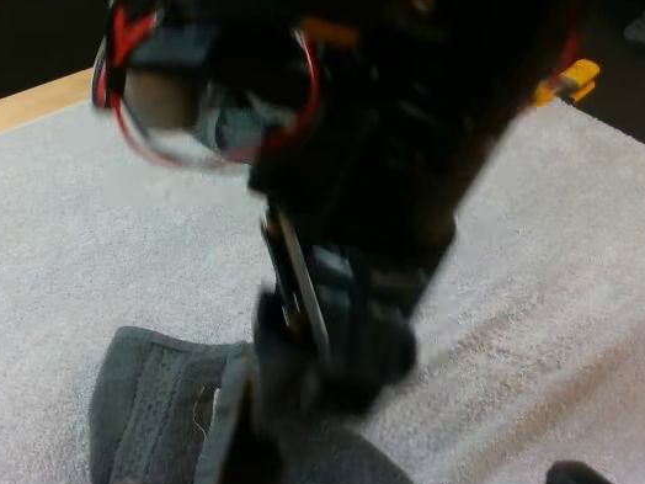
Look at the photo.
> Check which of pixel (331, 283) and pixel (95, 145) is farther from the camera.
Pixel (95, 145).
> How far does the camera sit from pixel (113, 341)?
43.2 cm.
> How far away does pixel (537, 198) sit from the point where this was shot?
64.9 cm.
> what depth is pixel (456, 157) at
20.9 cm.
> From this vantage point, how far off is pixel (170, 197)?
51.1 cm.
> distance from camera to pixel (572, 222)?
63.2 cm.
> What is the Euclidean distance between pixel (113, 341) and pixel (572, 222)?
39.3 cm.
